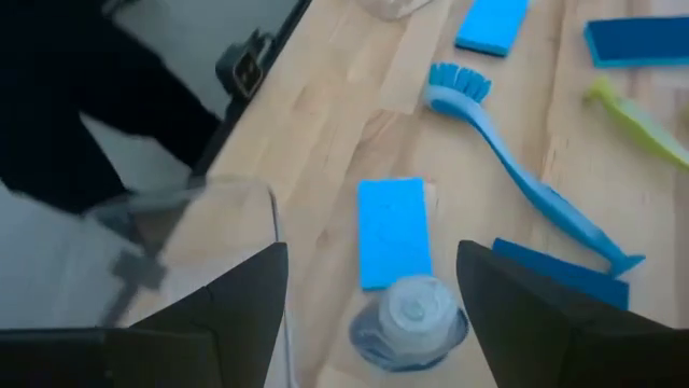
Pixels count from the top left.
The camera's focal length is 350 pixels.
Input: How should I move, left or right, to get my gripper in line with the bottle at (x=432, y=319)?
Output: right
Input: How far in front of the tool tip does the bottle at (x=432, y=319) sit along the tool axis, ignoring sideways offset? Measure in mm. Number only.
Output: 19
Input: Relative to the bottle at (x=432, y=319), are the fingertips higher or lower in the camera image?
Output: higher
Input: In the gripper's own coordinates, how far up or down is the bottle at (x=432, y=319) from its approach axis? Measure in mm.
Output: down: 41
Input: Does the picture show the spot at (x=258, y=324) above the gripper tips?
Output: no
